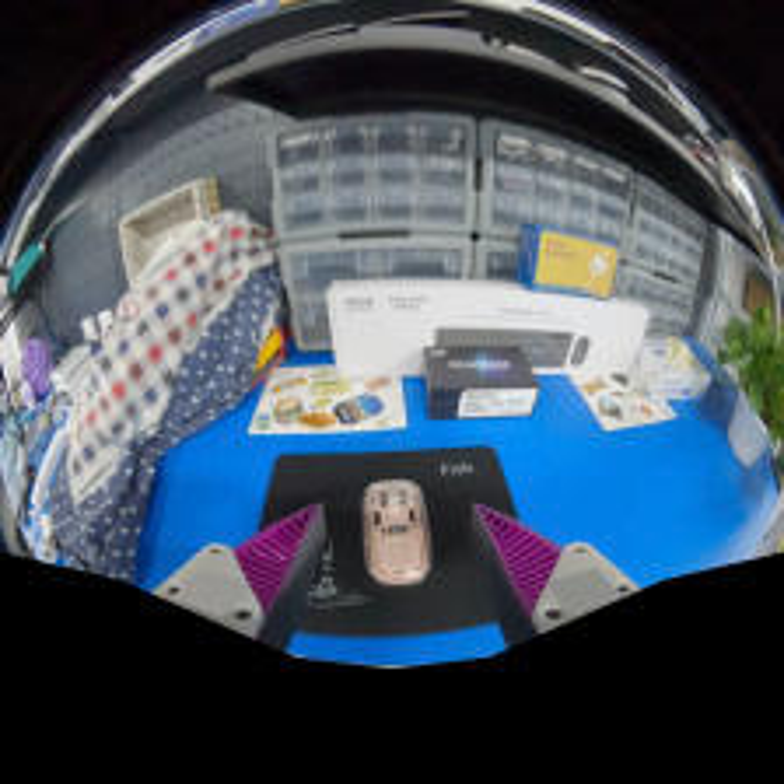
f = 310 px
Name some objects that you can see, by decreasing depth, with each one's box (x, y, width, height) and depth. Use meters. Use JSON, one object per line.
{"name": "sticker sheet", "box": [248, 364, 158, 70], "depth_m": 0.436}
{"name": "clear plastic drawer cabinet", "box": [280, 234, 192, 116], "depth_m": 0.423}
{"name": "white keyboard box", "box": [329, 280, 322, 98], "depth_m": 0.415}
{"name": "clear plastic drawer cabinet", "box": [472, 238, 46, 46], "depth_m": 0.410}
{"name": "sticker sheet", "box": [570, 374, 106, 56], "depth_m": 0.402}
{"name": "black box", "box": [424, 346, 115, 74], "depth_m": 0.370}
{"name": "yellow and blue box", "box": [518, 224, 102, 74], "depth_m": 0.344}
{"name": "clear plastic drawer cabinet", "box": [266, 116, 210, 126], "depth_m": 0.339}
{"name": "clear plastic drawer cabinet", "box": [480, 119, 154, 126], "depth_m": 0.324}
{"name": "pink toy car", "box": [364, 480, 66, 104], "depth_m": 0.259}
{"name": "black mouse pad", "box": [262, 448, 256, 189], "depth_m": 0.216}

